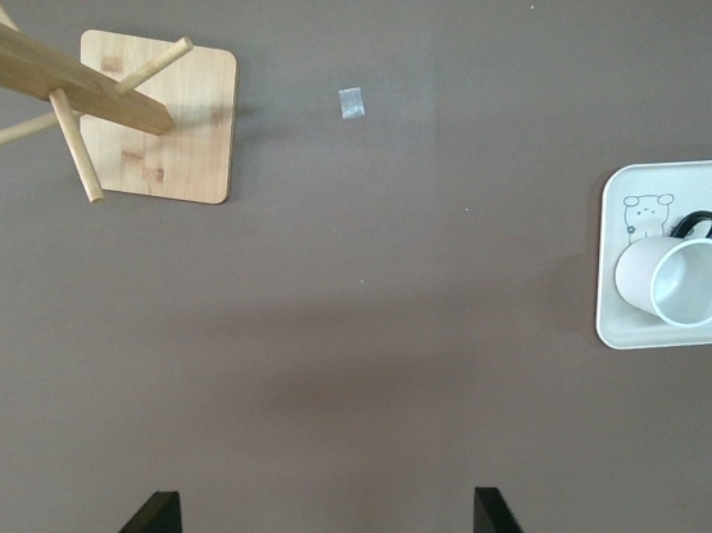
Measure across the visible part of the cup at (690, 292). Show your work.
True size: about 10.3 cm
Endpoints: (662, 237), (706, 323)
Apparent size = sqrt((706 - 662)^2 + (323 - 237)^2) = 97 px
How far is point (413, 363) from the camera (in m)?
0.611
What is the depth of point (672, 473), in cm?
65.9
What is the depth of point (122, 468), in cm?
63.2
